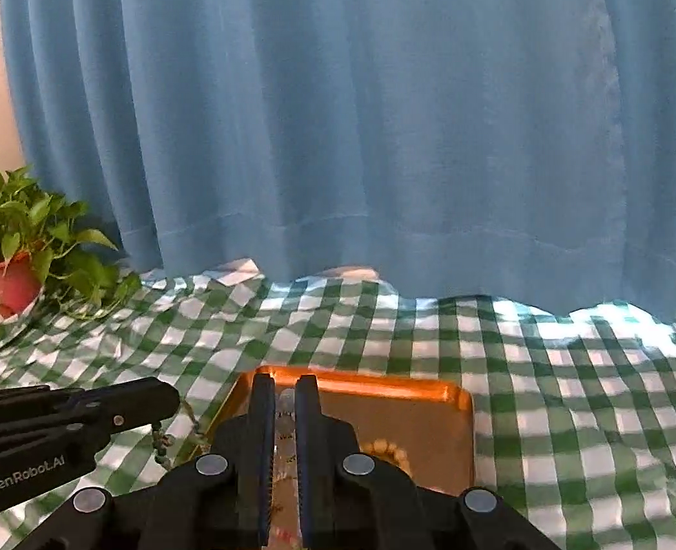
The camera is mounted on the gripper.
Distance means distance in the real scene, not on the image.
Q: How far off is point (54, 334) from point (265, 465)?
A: About 64.7 centimetres, straight-line.
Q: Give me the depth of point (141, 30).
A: Around 47.2 centimetres.
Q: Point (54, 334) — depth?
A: 53.5 centimetres or so.
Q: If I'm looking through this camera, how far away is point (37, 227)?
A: 50.9 centimetres.
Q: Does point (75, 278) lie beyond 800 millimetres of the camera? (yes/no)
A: no
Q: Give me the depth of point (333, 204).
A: The camera is 59.7 centimetres from point (333, 204).
